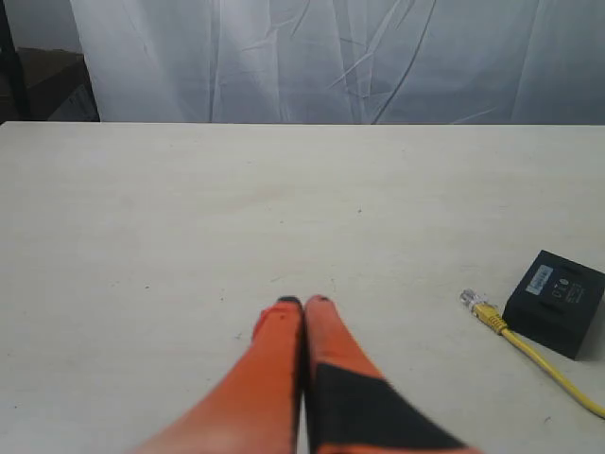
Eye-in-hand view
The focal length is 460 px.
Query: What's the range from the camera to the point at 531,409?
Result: Roughly 30.4 cm
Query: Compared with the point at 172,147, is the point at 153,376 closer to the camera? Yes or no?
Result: Yes
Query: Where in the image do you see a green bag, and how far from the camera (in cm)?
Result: Can't see any green bag
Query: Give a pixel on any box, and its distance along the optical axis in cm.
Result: 555,303, 34.3 cm
